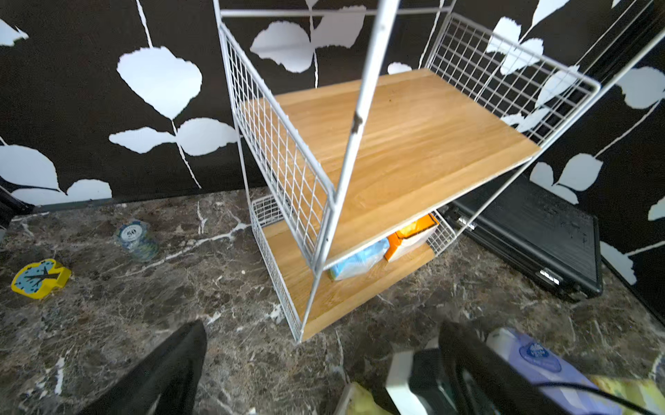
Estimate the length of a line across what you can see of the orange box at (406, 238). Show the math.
Real span ≈ 9.6 cm
Edges: (387, 250), (437, 221)
Span in pixels = √((437 - 387)² + (250 - 221)²) = 58 px
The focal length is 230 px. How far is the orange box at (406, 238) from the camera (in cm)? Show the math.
Distance from the camera = focal length × real span / span in pixels = 230 × 9.6 / 58 = 38.1 cm
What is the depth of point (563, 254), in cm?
43.1
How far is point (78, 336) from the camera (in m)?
0.31
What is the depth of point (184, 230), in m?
0.42
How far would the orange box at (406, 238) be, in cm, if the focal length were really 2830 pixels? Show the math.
Distance from the camera = focal length × real span / span in pixels = 2830 × 9.6 / 58 = 468.4 cm
